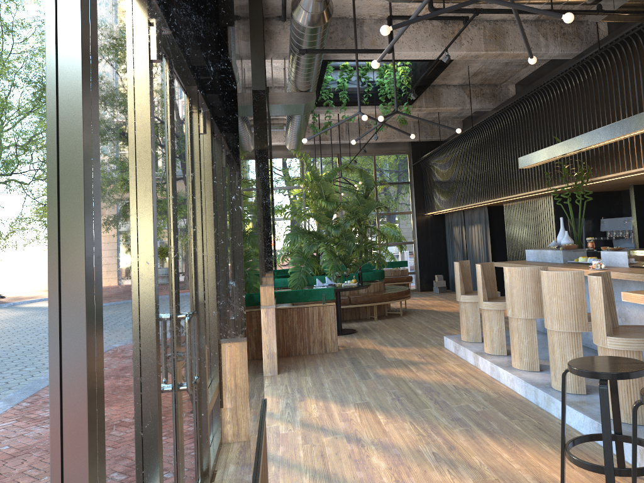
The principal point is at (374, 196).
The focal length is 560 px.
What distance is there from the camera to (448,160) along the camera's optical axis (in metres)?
12.8

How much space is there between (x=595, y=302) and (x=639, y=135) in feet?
9.75

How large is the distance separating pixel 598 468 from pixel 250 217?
224 centimetres

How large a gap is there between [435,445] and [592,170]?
14.3 feet

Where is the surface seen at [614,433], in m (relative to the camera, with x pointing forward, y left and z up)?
(3.29, -1.41, -1.39)

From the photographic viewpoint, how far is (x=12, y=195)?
1150mm

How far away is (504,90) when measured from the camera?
1135cm

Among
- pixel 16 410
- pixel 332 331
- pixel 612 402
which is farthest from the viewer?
pixel 332 331

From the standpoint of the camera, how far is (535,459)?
3.56 m

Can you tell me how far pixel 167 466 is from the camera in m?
1.44

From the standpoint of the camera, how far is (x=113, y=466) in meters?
1.42

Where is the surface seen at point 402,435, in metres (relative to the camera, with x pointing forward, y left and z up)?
(4.13, -0.21, -1.77)

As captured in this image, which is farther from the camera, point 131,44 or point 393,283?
point 393,283

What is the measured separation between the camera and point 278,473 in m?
3.57

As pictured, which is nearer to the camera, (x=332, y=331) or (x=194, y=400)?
(x=194, y=400)

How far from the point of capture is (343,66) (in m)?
10.3

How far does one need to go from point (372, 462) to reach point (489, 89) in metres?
8.89

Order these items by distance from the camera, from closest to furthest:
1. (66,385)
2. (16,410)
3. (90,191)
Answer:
(16,410), (66,385), (90,191)

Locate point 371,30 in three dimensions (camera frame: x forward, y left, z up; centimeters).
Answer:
(757, 5, 226)

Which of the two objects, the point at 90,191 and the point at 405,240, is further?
the point at 405,240

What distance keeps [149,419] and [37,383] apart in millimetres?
318

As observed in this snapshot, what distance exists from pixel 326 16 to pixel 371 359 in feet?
13.2

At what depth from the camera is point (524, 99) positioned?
8.55m
